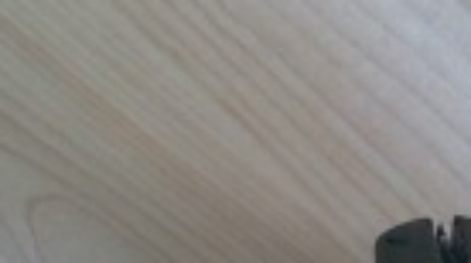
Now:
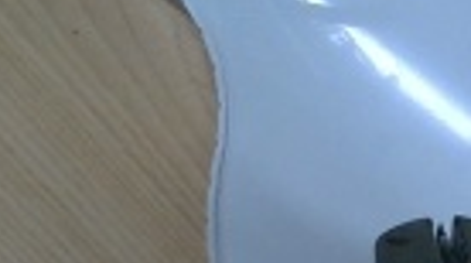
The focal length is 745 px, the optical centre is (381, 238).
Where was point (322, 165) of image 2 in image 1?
out of view
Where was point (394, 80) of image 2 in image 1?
out of view
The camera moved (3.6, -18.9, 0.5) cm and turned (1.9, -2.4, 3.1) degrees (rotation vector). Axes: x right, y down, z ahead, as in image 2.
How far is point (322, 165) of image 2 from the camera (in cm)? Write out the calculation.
Match in image 1: out of view, so can't triangulate
Depth by eye ≈ 19.4 cm
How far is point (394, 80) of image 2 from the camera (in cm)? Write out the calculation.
Match in image 1: out of view, so can't triangulate
Depth by eye ≈ 19.4 cm
